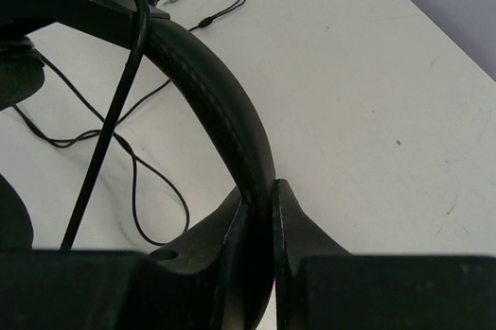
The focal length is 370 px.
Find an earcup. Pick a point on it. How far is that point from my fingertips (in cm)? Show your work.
Where the fingertips would meet: at (264, 187), depth: about 14.9 cm
Earcup: at (9, 65), depth: about 12.1 cm
Forward = object depth - fingertip depth = 12.1 - 14.9 = -2.8 cm
Right of the fingertips: about -8.3 cm
Down from the fingertips: about -4.3 cm
Total distance = sqrt(forward^2 + right^2 + down^2) = sqrt((-2.8)^2 + (-8.3)^2 + (-4.3)^2) = 9.8 cm
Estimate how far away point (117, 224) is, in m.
0.411
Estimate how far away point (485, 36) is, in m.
0.574
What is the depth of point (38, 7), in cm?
10.5
